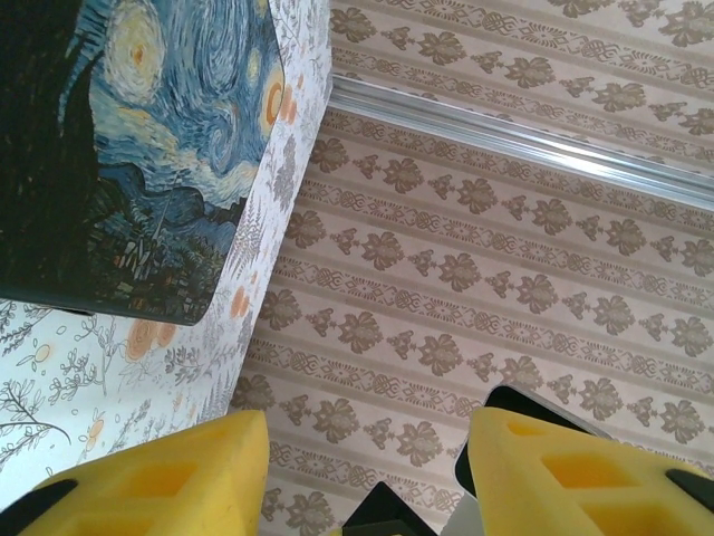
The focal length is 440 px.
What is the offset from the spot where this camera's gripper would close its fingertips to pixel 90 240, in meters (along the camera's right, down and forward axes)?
(-0.066, -0.041, 0.009)

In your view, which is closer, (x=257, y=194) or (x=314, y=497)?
(x=257, y=194)

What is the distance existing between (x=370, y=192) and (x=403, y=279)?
16.2 centimetres

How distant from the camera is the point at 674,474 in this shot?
6.3 centimetres

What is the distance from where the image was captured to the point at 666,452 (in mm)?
696

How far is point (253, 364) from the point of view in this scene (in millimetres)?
681

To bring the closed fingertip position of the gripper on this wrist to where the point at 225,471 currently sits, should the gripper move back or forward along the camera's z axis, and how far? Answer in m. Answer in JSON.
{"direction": "back", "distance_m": 0.026}

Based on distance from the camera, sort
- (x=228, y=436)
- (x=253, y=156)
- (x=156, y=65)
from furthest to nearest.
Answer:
(x=253, y=156) → (x=156, y=65) → (x=228, y=436)

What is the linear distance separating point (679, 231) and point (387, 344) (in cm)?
56.4

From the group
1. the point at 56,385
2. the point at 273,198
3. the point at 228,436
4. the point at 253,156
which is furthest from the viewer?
the point at 273,198

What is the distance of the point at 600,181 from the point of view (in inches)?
30.77

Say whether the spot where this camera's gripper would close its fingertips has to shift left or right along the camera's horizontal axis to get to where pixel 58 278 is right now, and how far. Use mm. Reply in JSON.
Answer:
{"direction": "left", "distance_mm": 69}

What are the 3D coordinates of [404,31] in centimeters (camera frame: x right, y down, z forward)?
(6.3, -34.1, 62.2)

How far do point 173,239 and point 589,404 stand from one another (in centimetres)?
74.3

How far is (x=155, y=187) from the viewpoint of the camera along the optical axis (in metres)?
0.125

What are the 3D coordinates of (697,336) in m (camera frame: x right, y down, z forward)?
(0.575, 0.116, 0.734)

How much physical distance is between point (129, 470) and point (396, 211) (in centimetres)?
70.2

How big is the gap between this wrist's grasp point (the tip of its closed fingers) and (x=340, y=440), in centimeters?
61.9

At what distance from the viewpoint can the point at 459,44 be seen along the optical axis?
2.026 ft

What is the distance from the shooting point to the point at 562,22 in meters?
0.539

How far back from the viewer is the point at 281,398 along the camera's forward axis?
26.52 inches

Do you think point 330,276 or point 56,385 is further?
point 330,276

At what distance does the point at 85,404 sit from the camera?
10.05 inches

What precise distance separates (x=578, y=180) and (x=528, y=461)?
0.824 m

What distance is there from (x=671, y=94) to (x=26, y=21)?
2.455 ft

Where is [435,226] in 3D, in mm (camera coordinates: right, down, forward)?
(129, -73, 749)
